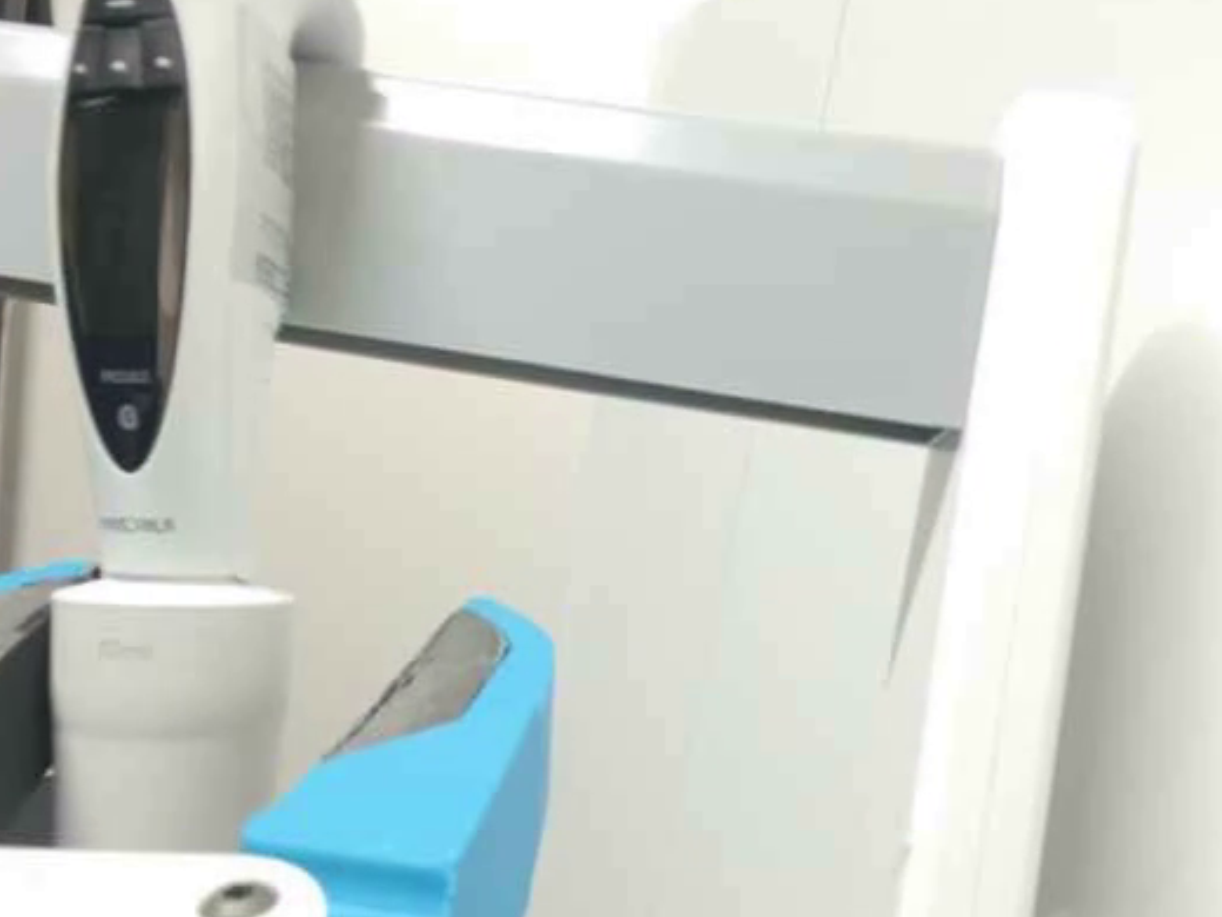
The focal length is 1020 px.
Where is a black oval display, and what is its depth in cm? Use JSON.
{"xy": [125, 146], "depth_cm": 14.7}
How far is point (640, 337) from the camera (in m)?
0.178
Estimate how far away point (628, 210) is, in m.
0.177
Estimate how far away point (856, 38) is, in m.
0.303
